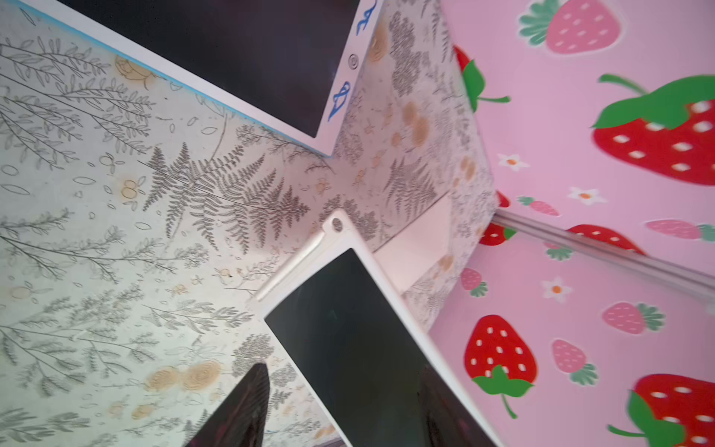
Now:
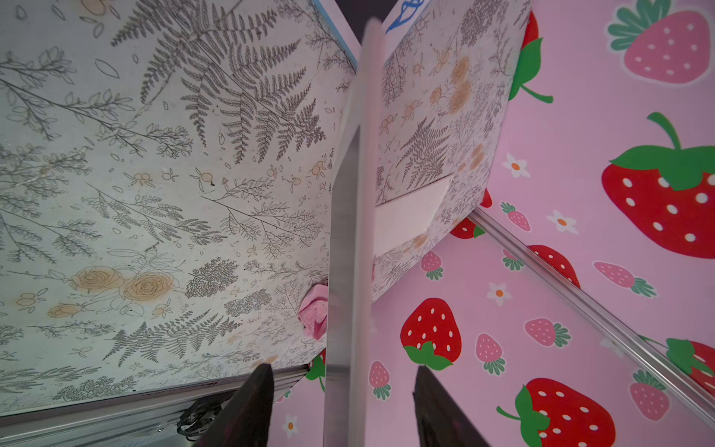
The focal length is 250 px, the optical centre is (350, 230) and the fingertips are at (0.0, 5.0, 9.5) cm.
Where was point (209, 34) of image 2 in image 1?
[201, 178]
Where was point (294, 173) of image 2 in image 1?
[294, 245]
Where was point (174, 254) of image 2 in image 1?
[215, 341]
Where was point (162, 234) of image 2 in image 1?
[202, 328]
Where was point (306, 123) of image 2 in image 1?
[289, 204]
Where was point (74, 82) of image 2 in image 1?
[125, 242]
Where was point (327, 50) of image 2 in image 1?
[287, 151]
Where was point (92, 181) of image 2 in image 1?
[146, 303]
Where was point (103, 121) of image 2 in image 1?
[146, 259]
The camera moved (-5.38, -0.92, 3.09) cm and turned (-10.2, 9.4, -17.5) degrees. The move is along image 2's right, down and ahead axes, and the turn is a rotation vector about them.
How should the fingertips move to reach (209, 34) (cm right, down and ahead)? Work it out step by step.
In image 1: (201, 178)
Lens distortion: small
Without the rotation = (201, 178) rotated by (10.2, -9.4, 17.5) degrees = (160, 60)
Shift in x = 160 - 209 = -49 px
Pixels from centre = 160 - 350 = -190 px
Depth = (focal length * move right - pixels from centre * move ahead) / shift = (250 * (-5.38) - (-190) * 3.09) / (-49) = (-1345 - (-587.1)) / (-49) = -757.9 / (-49) = 15.5 cm
Right of the camera: about -8.8 cm
Down from the camera: about -11.5 cm
Offset = (right, down, depth) - fingertips = (-8.8, -11.5, 15.5) - (0.0, 5.0, 9.5) = (-8.8, -16.5, 6.0) cm
Between the fingers? no
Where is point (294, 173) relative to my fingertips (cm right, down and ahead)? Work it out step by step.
In image 1: (294, 245)
Lens distortion: small
Without the rotation = (294, 245) rotated by (10.2, -9.4, 17.5) degrees = (253, 175)
Shift in x = 253 - 294 = -41 px
Pixels from centre = 253 - 350 = -97 px
Depth = (focal length * move right - pixels from centre * move ahead) / shift = (250 * (-5.38) - (-97) * 3.09) / (-41) = (-1345 - (-299.73)) / (-41) = -1045.27 / (-41) = 25.5 cm
Right of the camera: about -5.6 cm
Down from the camera: about -5.4 cm
Offset = (right, down, depth) - fingertips = (-5.6, -5.4, 25.5) - (0.0, 5.0, 9.5) = (-5.6, -10.4, 16.0) cm
Between the fingers? no
